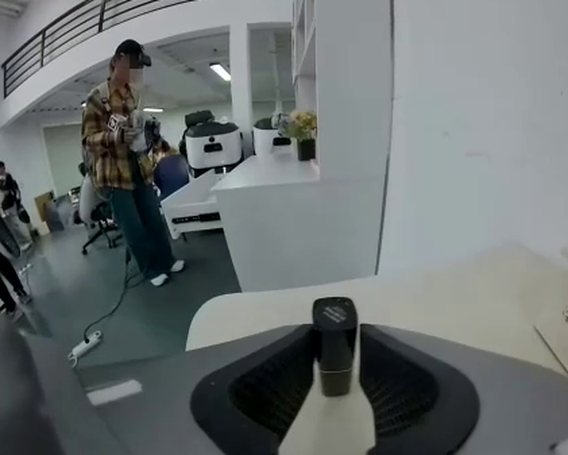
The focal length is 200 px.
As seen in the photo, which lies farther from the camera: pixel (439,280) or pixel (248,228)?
pixel (248,228)
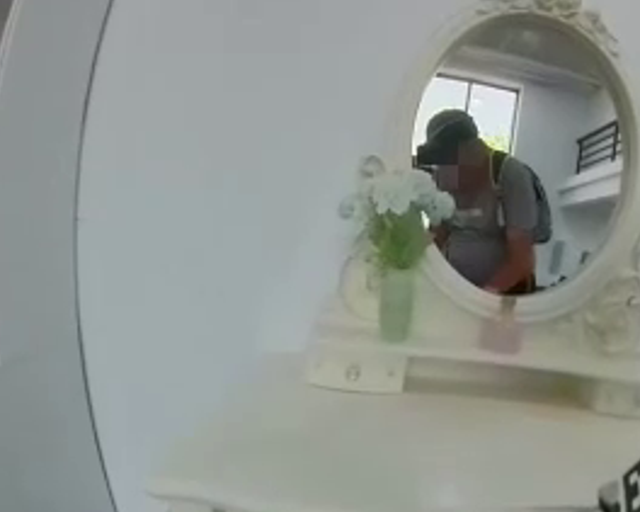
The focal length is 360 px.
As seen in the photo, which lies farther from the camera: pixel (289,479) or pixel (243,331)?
pixel (243,331)
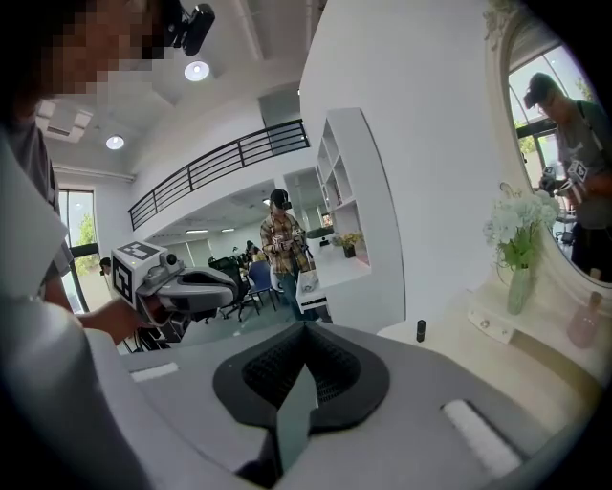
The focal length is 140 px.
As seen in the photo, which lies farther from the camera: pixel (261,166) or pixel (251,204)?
pixel (251,204)
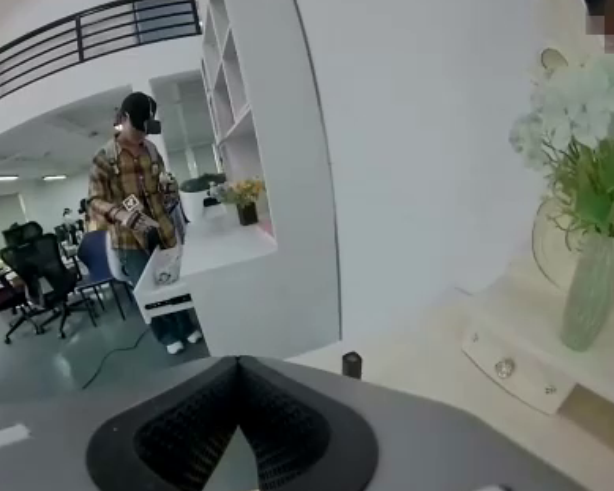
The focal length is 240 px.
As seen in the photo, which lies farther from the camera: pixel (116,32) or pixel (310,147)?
pixel (116,32)
